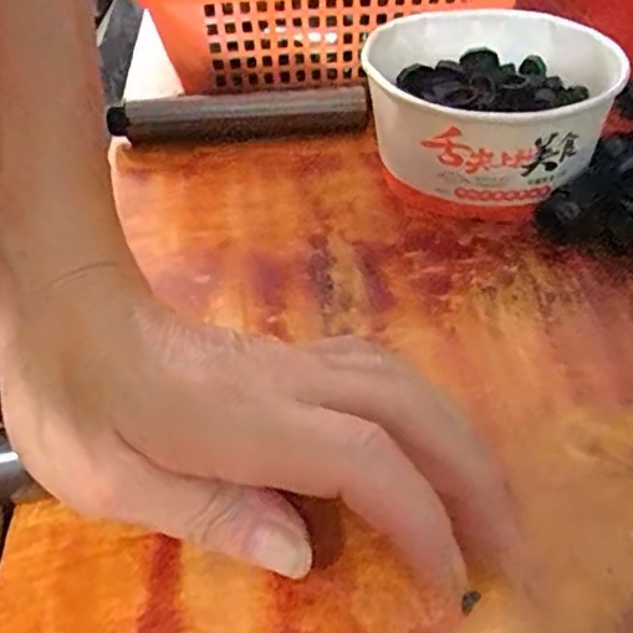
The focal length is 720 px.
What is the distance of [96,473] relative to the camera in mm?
199

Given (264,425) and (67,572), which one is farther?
(67,572)

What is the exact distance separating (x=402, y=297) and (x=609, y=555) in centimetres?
13.2

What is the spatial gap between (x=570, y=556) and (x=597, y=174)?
18.6 cm

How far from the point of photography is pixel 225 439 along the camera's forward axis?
0.19 metres

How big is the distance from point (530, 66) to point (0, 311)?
306 millimetres

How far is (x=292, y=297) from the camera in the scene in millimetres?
318

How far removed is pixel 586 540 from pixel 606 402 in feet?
0.19

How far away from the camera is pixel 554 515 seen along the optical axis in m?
0.23

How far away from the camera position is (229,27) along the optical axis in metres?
0.40

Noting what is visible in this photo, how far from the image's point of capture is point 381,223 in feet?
1.17

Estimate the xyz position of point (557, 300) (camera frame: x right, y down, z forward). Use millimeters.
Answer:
(104, -7, 306)

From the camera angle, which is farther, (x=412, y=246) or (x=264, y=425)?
(x=412, y=246)

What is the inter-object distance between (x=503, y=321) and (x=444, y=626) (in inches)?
5.04

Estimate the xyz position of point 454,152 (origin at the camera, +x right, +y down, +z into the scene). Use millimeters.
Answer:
(63, -74, 319)

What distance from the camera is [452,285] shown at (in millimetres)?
317

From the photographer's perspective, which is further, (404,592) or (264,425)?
(404,592)

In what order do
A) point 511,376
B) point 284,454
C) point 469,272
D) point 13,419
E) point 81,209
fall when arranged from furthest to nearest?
point 469,272 → point 511,376 → point 81,209 → point 13,419 → point 284,454

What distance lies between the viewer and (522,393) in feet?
0.90

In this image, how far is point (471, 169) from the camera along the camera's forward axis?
0.32m

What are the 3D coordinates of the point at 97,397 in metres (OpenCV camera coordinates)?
(-0.059, 0.021, 0.200)

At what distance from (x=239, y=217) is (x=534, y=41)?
18.9cm

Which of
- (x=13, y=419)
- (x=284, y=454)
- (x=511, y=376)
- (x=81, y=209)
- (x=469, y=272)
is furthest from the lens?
(x=469, y=272)
